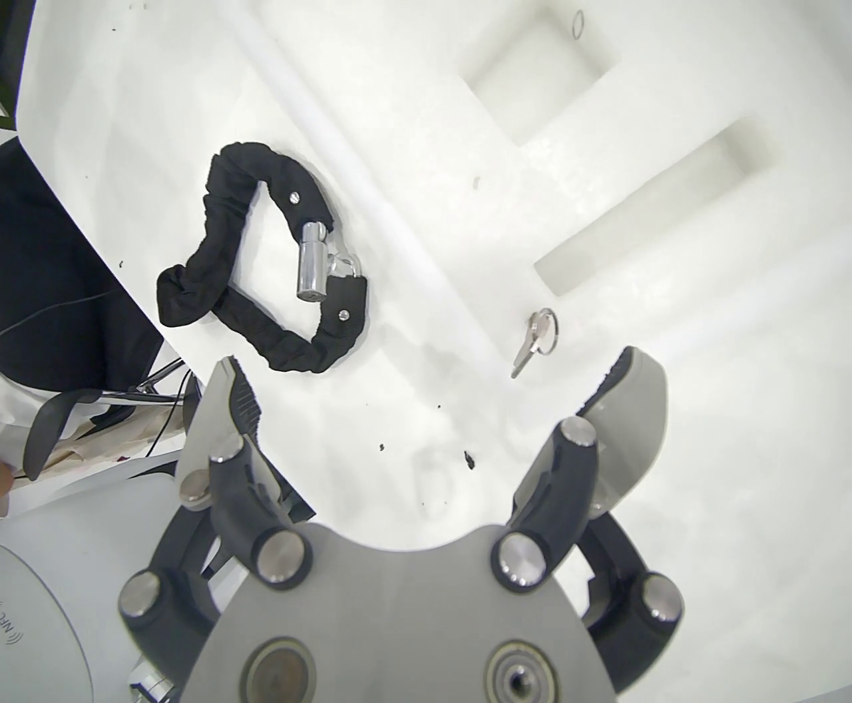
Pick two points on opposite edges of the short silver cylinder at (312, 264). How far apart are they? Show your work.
Actual span ~ 5.3 cm
Edges: (310, 301), (316, 222)
Span in the image = sqrt((316 - 310)**2 + (301 - 222)**2) = 79 px
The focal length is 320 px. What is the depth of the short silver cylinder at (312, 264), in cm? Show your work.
Depth = focal length * actual span / span in the image = 320 * 5.3 / 79 = 21.5 cm
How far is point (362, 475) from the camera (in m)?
0.290
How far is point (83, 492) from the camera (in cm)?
33.4
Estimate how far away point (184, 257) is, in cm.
29.8
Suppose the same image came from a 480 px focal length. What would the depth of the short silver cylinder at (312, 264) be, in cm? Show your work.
Depth = focal length * actual span / span in the image = 480 * 5.3 / 79 = 32.2 cm
